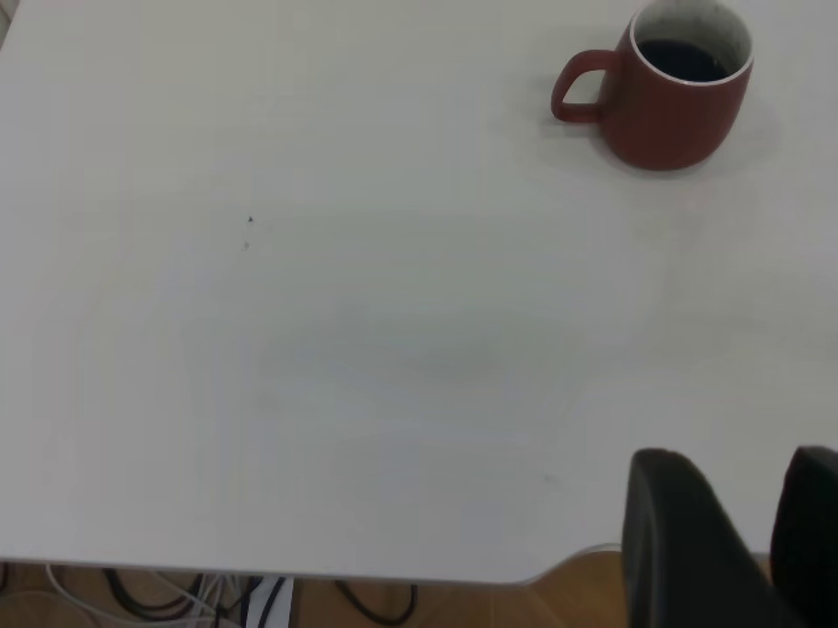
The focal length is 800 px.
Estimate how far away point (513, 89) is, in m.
0.618
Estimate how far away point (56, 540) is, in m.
0.470
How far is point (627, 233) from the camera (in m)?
0.557
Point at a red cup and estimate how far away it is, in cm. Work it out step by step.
Position in the image: (673, 98)
Endpoints: (617, 47), (734, 122)
Apparent size = √((734 − 617)² + (122 − 47)²) = 139 px
Physical size ≈ 9.4 cm
Depth = focal length × physical size ÷ apparent size = 800 × 9.4 ÷ 139 = 54.1 cm
